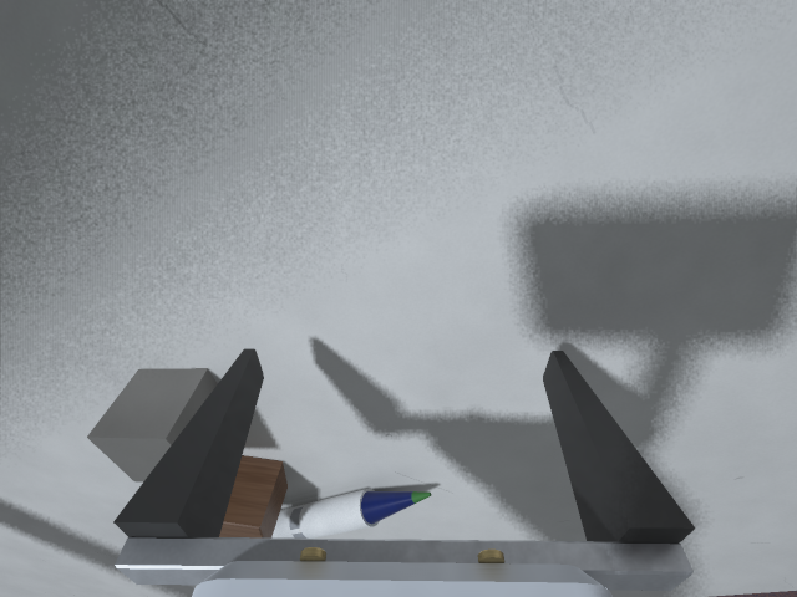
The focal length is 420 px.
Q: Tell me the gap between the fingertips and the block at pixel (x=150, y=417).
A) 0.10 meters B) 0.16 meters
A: A
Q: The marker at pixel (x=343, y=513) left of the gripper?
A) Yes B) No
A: A
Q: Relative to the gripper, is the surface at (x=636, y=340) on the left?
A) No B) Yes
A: A
